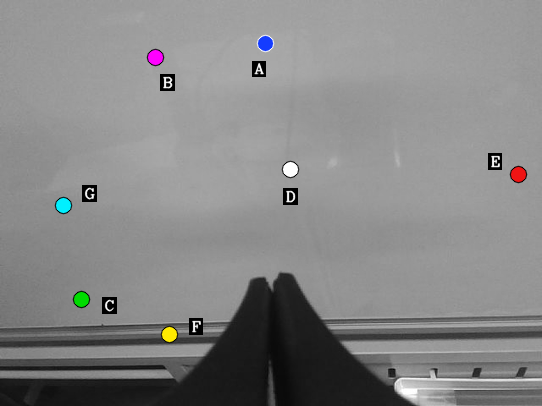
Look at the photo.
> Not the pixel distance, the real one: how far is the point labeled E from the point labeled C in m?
0.343 m.
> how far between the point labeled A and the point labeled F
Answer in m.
0.282 m.
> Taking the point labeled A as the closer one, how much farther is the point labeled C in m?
0.151 m.
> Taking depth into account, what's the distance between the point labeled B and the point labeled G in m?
0.128 m.
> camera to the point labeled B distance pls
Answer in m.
0.215 m.
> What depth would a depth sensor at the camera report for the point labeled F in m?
0.380 m.
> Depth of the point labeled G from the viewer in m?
0.278 m.
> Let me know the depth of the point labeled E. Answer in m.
0.242 m.
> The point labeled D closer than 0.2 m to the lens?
Nope.
